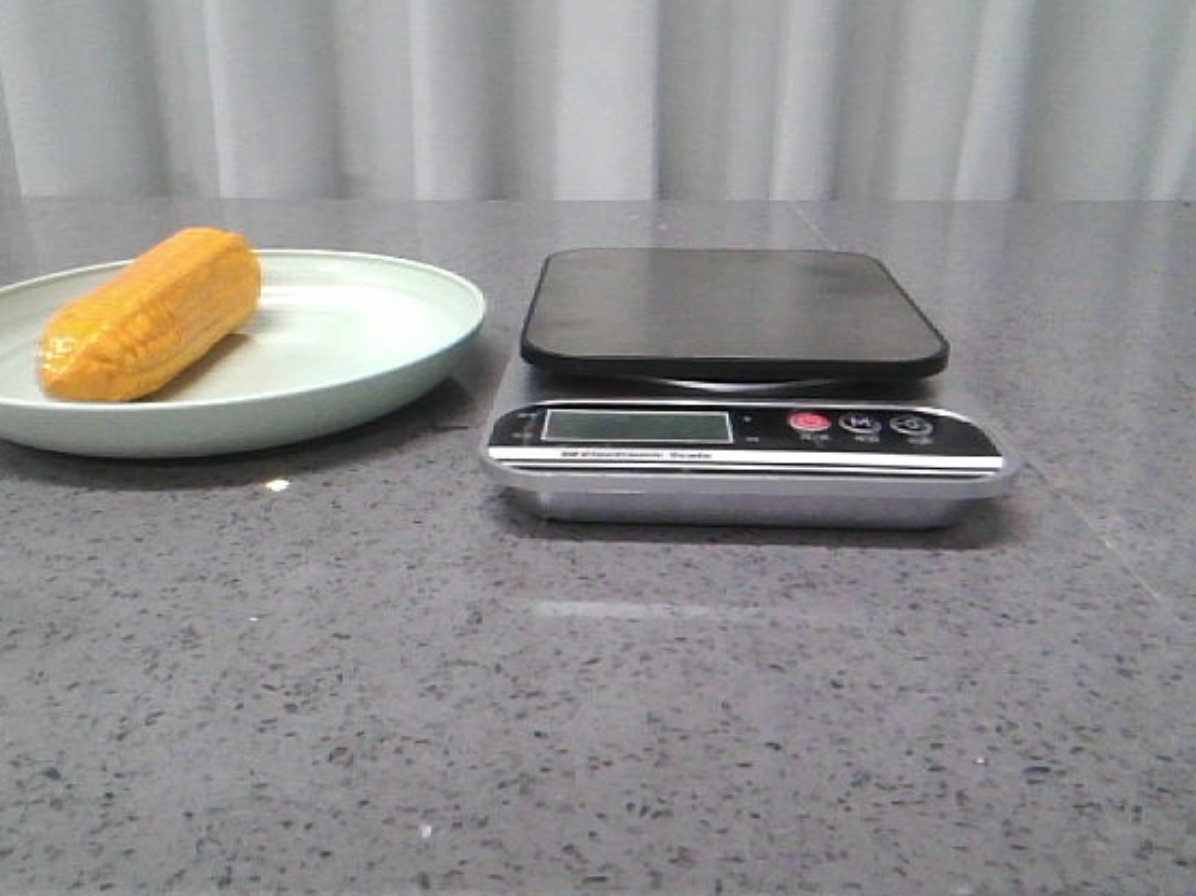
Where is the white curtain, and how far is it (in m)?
(22, 82), 0.737 m
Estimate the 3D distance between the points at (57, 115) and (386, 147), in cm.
23.0
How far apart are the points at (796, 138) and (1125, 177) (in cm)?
26.4
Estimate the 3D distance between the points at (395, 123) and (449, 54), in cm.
9.1
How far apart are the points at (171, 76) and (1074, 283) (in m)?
0.725
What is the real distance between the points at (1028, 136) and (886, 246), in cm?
13.1
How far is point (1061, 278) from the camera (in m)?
0.847
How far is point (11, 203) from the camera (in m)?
0.859
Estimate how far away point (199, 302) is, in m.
0.396
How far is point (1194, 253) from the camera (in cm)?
77.8
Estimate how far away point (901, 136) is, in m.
0.815
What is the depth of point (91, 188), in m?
0.778
